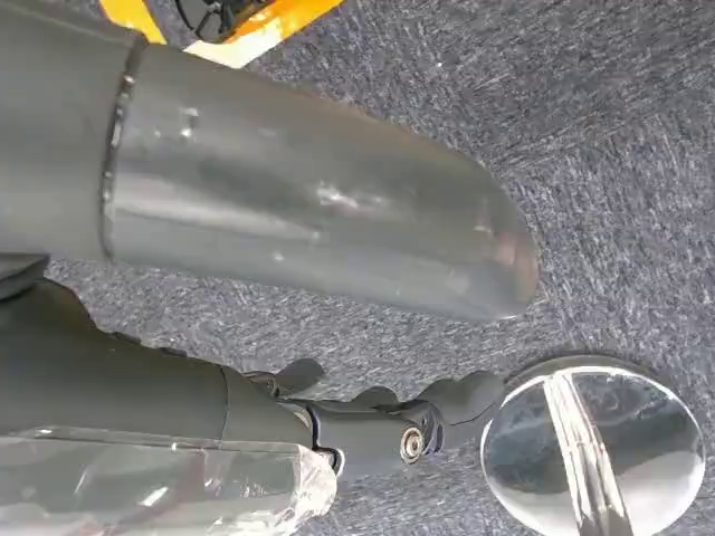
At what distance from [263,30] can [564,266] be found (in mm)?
522

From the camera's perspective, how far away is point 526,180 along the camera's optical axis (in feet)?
2.098

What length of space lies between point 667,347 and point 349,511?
0.604 meters

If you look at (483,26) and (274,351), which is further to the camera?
(274,351)

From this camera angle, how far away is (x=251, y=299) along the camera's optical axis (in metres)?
0.789

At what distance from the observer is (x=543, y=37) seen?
58.4cm

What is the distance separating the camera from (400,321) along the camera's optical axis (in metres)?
0.746

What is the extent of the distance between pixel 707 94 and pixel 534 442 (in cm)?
52.5

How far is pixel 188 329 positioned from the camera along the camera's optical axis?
837mm

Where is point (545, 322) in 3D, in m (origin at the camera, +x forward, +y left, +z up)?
(0.692, -0.274, -0.079)

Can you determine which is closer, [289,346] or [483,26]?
[483,26]

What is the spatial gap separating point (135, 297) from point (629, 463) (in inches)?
32.77

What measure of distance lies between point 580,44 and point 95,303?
2.798ft

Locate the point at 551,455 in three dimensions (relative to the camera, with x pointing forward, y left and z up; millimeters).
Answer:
(724, -297, -287)

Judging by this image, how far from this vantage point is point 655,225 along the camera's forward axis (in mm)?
619

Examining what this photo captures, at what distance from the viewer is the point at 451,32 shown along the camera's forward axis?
60.6 cm

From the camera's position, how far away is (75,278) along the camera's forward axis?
85.0 centimetres

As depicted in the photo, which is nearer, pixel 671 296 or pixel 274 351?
pixel 671 296

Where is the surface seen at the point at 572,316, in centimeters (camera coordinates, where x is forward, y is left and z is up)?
(68.1, -30.9, -7.0)

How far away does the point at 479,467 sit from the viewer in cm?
79.4

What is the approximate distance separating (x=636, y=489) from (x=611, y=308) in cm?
29.1
